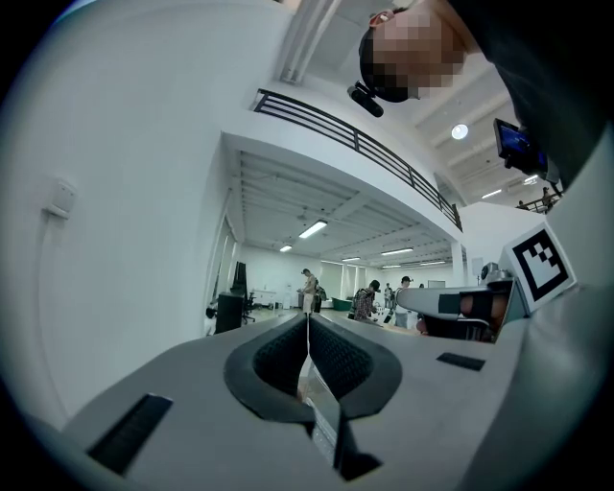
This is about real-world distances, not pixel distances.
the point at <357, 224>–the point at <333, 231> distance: 77 centimetres
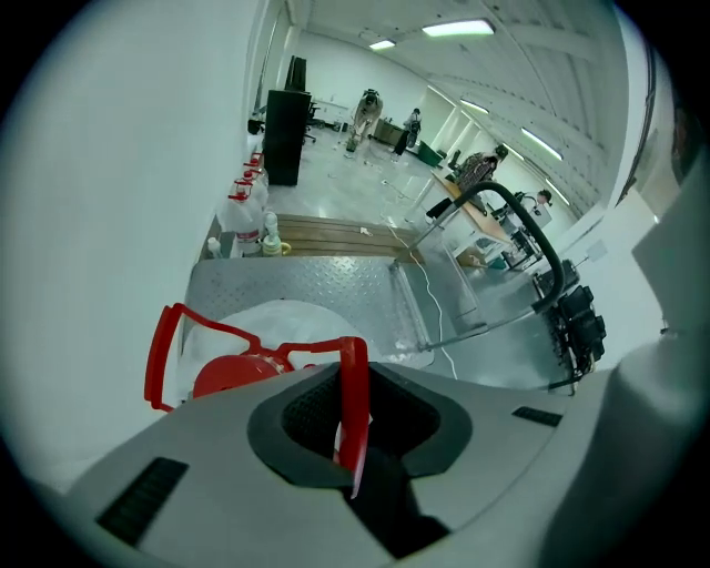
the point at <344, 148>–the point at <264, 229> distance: 342 centimetres
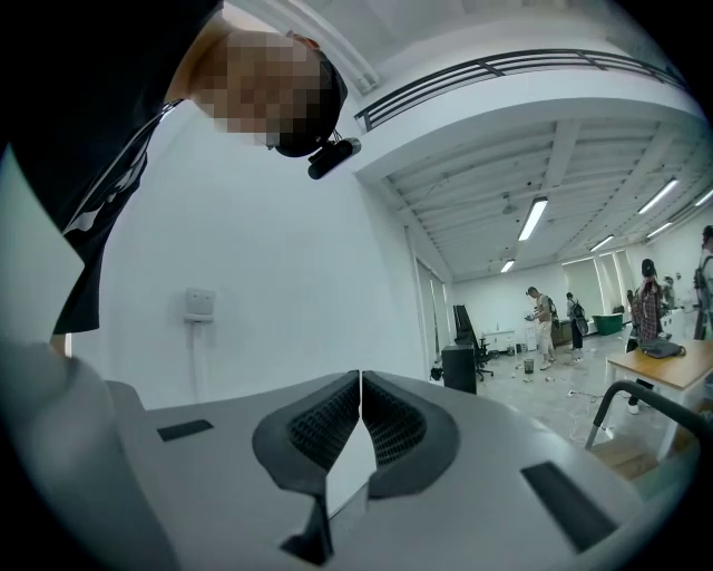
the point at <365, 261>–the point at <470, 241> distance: 287 centimetres
